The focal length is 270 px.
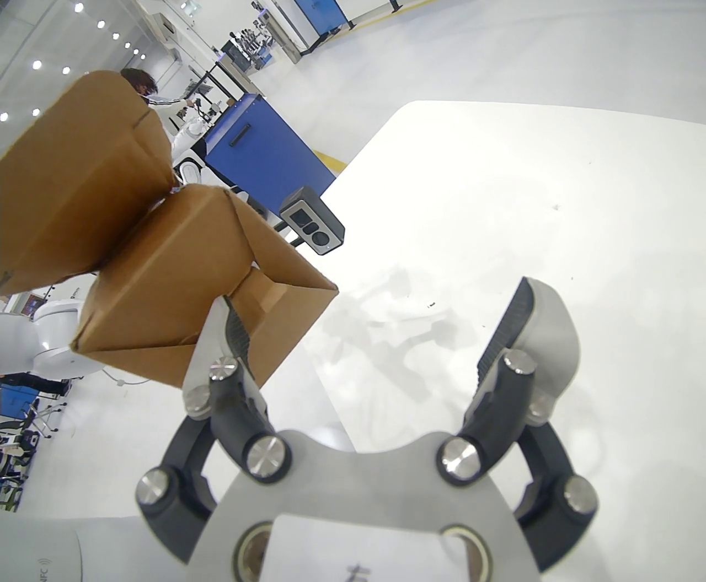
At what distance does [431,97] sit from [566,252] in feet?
7.06

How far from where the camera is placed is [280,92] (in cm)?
489.9

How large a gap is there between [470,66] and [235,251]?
250.5 cm

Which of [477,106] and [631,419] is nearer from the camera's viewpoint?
[631,419]

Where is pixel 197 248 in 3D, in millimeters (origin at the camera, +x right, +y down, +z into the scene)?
(-72, -15, 111)

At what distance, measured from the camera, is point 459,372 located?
32.1 cm

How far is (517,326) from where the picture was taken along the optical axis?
0.280 ft

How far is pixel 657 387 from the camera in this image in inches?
8.73

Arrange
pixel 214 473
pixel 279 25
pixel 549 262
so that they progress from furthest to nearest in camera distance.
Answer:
pixel 279 25, pixel 214 473, pixel 549 262

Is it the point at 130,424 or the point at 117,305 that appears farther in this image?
the point at 130,424

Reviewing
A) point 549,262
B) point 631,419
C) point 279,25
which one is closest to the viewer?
point 631,419

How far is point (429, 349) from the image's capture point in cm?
35.4

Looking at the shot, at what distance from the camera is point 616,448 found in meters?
0.22

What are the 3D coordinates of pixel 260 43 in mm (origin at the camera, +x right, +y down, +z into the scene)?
(-2027, -4680, 4801)

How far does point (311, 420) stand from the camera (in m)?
1.20

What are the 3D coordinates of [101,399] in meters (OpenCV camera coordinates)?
(-2.929, 1.299, 2.684)

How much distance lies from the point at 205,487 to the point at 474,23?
10.821 feet

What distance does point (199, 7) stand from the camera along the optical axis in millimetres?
4286

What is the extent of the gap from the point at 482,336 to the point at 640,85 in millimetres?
1639

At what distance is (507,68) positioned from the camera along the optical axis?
1636 millimetres

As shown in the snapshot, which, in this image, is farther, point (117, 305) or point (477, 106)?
point (477, 106)

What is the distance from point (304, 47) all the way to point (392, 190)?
6362 millimetres

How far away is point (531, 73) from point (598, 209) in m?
1.78
